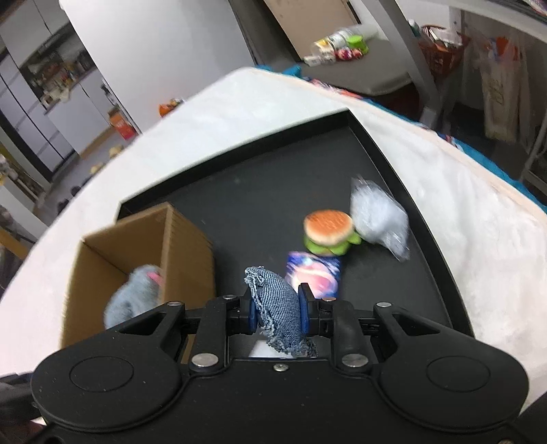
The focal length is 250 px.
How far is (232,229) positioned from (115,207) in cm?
30.0

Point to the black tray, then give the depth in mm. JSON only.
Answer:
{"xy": [259, 202], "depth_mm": 307}

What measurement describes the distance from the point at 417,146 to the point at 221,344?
0.32 meters

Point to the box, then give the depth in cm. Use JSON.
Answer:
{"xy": [186, 246], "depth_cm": 21.5}

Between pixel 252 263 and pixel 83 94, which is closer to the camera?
pixel 252 263

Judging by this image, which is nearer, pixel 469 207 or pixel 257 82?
pixel 469 207

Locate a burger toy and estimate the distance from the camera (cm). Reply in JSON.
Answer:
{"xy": [330, 230], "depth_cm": 21.9}

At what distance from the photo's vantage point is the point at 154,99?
120.3cm

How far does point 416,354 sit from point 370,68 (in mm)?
636

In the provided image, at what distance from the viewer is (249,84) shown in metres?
0.52

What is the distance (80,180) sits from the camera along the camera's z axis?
167.7cm

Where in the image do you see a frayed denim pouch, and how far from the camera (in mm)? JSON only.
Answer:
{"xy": [279, 307], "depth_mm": 112}

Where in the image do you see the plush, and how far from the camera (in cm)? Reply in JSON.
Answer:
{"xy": [131, 297], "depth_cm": 19.6}

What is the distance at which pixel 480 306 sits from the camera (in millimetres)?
168

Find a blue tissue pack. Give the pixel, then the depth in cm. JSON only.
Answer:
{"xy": [316, 273], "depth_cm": 22.0}

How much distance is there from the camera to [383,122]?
0.32 meters

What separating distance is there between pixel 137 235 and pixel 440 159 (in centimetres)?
35.5

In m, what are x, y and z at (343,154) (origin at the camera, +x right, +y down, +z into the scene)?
(0.080, -0.089, 0.309)

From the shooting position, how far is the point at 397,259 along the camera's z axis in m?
0.22

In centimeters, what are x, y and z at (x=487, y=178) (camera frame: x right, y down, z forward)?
(24.5, -5.4, 22.4)

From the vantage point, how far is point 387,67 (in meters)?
0.49

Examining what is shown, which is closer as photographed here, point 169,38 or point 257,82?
point 257,82

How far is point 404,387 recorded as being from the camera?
0.04m
